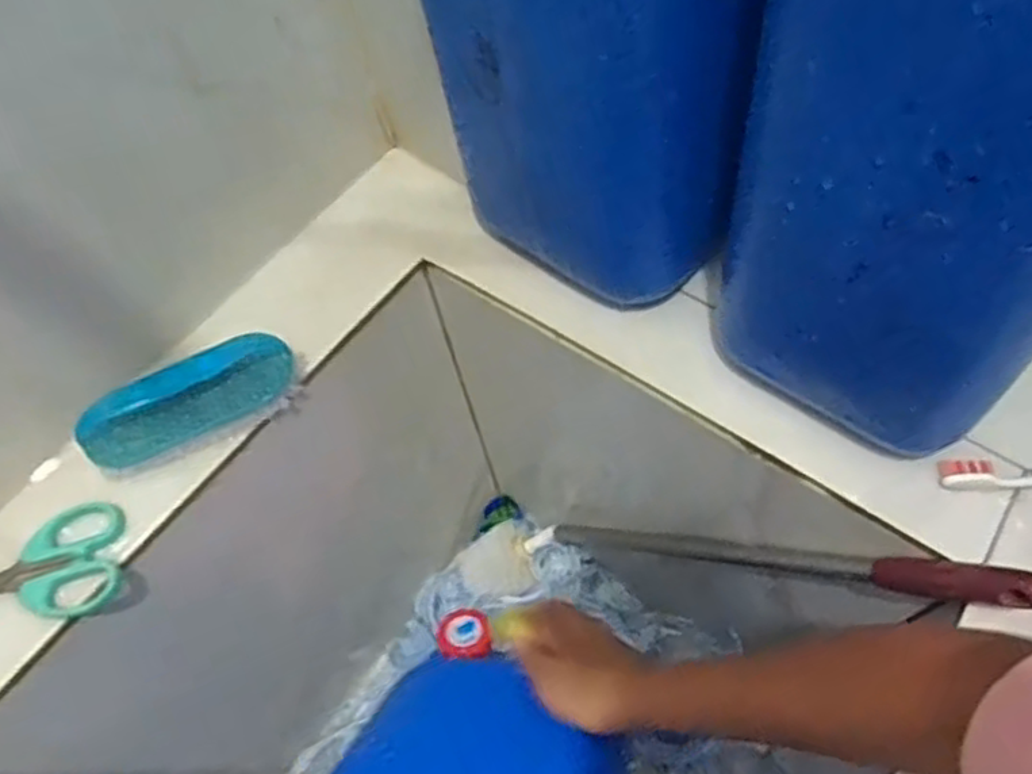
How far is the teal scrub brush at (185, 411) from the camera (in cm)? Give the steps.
Edge pixels: (81, 449), (294, 354)
Physical size across the line of sight ≈ 13.9 cm
Size in pixels = √((294 - 81)² + (449 - 354)²) = 233 px
Focal length ≈ 820 px
Distance = focal length · physical size / size in pixels = 820 · 13.9 / 233 = 48.9 cm
